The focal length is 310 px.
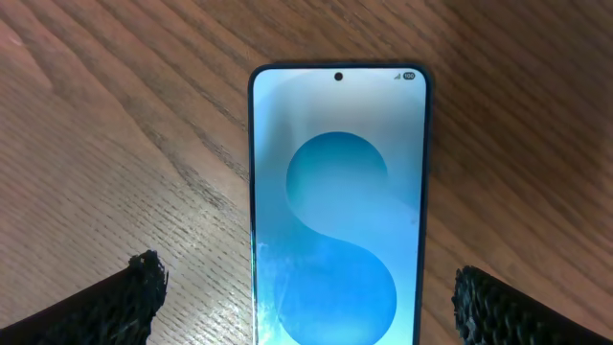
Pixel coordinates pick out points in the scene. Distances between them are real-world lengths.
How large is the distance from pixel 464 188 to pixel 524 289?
58 millimetres

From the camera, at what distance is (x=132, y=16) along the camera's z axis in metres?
0.136

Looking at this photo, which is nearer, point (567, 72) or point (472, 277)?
point (472, 277)

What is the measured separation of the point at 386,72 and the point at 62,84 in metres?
0.145

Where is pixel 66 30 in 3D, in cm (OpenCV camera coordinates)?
(-10.9, -6.4, 13.8)

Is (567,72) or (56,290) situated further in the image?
(56,290)

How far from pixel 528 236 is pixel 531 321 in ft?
0.305

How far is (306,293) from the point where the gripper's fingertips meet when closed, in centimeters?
4.8

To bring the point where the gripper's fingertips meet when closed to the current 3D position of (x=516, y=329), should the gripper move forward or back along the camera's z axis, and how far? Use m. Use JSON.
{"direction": "back", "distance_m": 0.024}

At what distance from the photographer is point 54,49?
0.457 ft

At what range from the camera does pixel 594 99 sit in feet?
0.440

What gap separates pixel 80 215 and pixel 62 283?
1.47 inches

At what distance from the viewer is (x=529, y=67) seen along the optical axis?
0.437 feet

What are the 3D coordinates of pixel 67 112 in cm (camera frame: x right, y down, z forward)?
(-11.2, -2.8, 14.3)

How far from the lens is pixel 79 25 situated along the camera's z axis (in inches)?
5.42

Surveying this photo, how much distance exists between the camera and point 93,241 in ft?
0.494

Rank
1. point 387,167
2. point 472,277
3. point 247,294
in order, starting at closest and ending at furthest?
point 472,277 → point 387,167 → point 247,294

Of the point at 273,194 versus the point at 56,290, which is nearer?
the point at 273,194

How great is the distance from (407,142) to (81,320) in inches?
4.60

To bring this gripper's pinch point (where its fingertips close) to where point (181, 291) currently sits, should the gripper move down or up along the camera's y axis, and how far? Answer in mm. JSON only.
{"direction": "down", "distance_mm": 25}

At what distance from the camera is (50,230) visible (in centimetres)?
15.1

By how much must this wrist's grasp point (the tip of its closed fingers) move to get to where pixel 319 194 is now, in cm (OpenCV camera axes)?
(0.5, -2.5, 3.5)

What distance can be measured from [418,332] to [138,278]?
12.4cm

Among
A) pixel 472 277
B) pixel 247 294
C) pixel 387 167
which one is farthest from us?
pixel 247 294

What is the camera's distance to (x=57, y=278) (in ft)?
0.505

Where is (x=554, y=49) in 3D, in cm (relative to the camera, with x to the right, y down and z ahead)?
(10.5, -5.3, 13.2)

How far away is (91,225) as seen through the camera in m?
0.150
